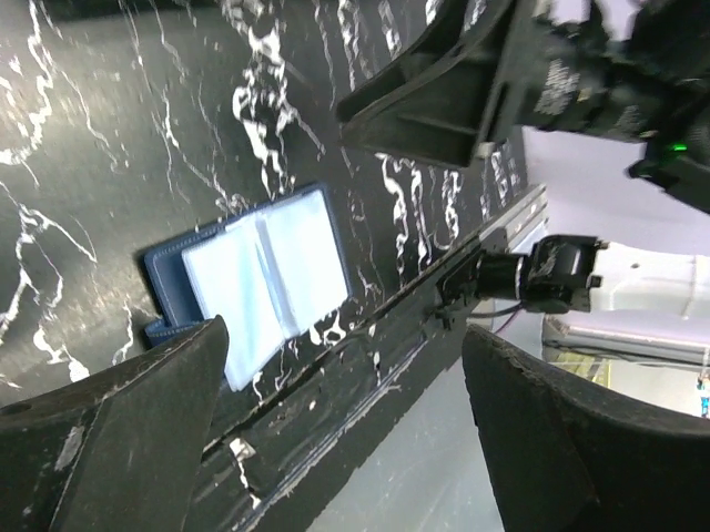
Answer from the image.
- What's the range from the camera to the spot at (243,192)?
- approximately 30.0cm
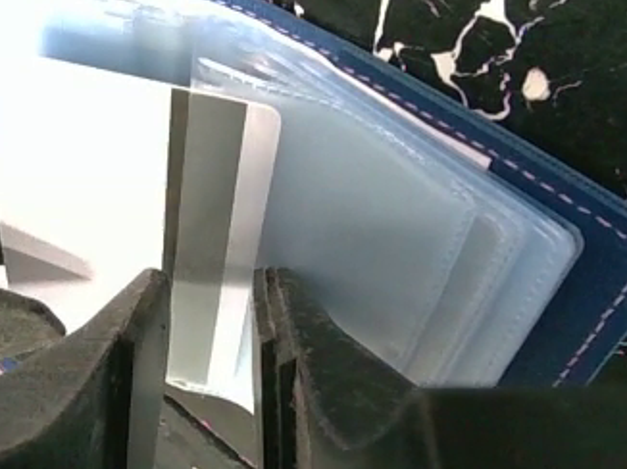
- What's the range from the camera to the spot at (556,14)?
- approximately 10.1cm
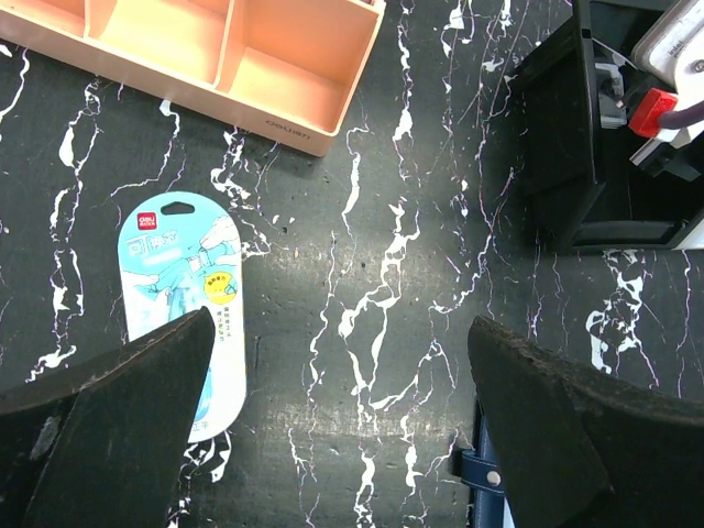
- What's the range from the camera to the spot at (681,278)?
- approximately 38.8cm
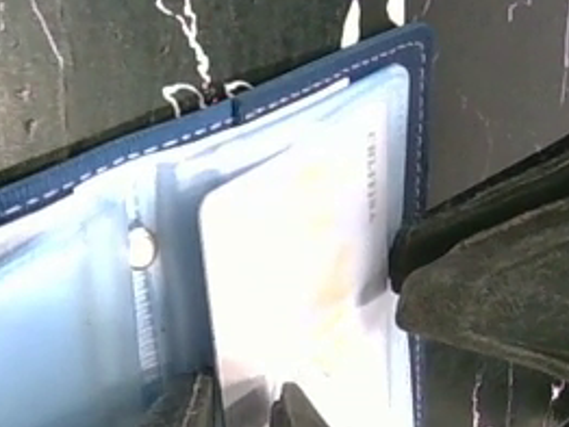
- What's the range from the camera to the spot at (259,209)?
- approximately 14.2cm
